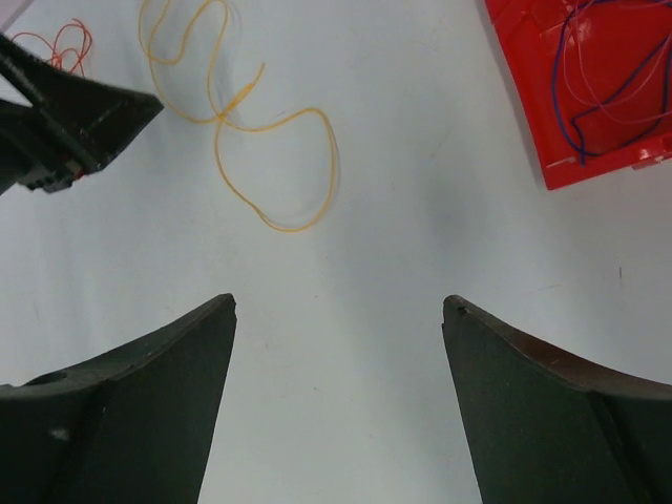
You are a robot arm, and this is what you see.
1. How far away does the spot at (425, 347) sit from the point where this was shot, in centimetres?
Estimated at 34.2 cm.
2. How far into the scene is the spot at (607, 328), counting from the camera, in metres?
Its depth is about 0.284 m.
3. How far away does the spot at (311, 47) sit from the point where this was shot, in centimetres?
Its depth is about 36.9 cm.
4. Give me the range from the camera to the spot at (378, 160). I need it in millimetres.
Maybe 348 mm.
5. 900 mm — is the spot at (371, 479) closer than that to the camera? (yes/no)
yes
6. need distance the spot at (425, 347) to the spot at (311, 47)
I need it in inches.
Approximately 11.1 in.
